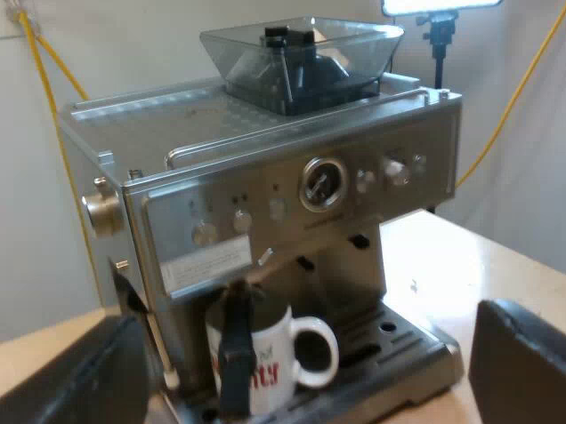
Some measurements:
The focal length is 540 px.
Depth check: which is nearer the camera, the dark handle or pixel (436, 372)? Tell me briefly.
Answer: The dark handle is nearer.
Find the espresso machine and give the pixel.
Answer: (266, 204)
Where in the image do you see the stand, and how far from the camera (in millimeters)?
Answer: (440, 26), 1254 millimeters
